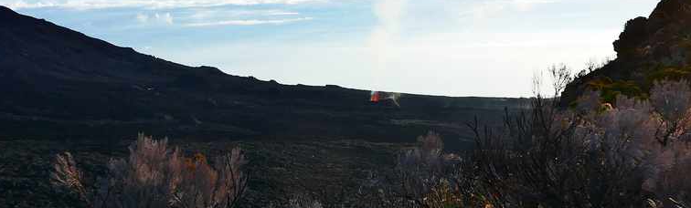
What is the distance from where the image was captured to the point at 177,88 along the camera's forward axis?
241 feet

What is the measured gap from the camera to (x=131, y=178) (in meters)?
19.0

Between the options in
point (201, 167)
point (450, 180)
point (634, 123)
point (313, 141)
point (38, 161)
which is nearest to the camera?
point (634, 123)

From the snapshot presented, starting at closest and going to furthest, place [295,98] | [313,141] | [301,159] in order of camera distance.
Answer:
[301,159] < [313,141] < [295,98]

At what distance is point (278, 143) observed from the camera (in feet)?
142

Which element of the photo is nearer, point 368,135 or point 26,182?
point 26,182

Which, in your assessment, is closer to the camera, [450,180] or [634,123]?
[634,123]

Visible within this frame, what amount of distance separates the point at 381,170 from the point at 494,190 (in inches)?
1186

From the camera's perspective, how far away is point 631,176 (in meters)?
5.45

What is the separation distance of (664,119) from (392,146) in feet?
113

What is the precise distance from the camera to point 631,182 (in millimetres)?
5684

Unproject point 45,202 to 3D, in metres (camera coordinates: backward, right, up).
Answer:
(-24.66, -10.82, -3.57)

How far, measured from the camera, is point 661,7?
39.0m

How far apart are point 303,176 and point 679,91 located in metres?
22.4

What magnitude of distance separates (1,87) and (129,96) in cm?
1077

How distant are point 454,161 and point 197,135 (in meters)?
25.2

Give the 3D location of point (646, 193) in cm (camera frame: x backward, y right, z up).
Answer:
(-625, 267, -80)

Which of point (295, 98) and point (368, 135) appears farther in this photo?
point (295, 98)

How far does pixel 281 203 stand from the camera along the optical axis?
2748cm

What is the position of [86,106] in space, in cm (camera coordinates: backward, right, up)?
(-5464, -2062, -18)

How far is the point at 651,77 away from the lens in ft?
74.1

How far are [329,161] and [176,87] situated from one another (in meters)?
41.1

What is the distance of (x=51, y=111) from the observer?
167ft
